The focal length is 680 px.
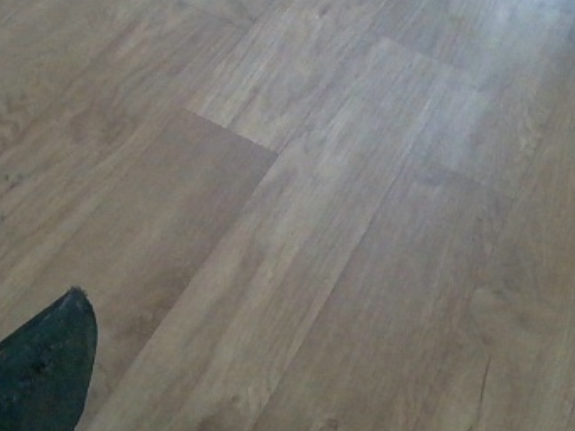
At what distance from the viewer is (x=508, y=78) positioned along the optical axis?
714 mm

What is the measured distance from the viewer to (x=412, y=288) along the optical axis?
58.9 centimetres

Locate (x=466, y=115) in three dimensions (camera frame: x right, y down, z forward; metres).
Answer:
(0.184, -0.104, 0.685)

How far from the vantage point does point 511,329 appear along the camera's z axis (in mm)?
575

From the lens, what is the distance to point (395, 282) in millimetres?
591

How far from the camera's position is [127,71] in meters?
0.686

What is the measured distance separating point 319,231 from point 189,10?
303mm

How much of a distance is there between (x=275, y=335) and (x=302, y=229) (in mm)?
101

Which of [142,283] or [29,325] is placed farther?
[142,283]

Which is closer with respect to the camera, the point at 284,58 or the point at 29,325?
the point at 29,325

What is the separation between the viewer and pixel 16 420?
0.265 feet

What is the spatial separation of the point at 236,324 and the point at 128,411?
10.7 centimetres

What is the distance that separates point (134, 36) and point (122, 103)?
9.2 centimetres

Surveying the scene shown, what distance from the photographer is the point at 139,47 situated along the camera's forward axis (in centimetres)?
70.3

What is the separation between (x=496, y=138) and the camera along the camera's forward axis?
2.210 feet

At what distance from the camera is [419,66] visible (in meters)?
0.715

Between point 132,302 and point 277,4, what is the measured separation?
37.7 cm

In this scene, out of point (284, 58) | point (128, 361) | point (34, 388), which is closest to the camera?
point (34, 388)

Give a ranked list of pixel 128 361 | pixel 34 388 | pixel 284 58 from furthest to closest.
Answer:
pixel 284 58 → pixel 128 361 → pixel 34 388

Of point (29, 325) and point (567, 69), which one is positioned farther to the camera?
point (567, 69)

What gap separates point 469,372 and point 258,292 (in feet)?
0.615

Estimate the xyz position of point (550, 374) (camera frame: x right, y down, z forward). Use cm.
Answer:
(21.8, 13.2, 55.9)

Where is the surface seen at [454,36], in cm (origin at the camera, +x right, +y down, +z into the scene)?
(18.8, -20.2, 74.2)
